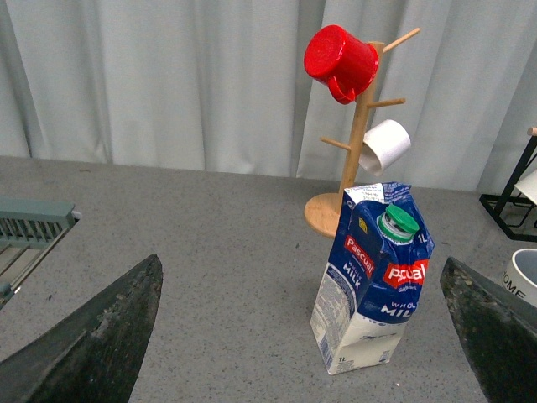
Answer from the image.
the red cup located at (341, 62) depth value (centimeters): 39.6
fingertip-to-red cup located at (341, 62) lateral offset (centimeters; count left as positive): -7.9
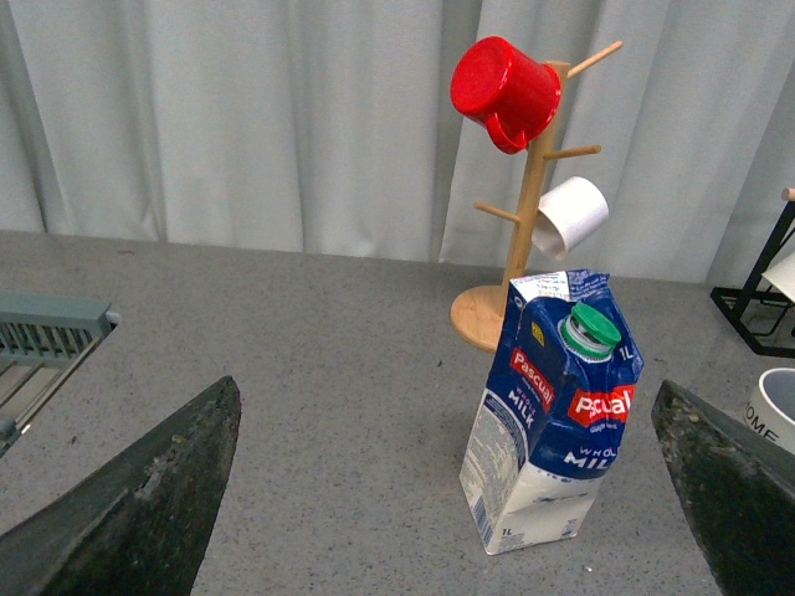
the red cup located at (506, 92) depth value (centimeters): 39.6
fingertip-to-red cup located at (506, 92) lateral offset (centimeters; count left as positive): -7.9
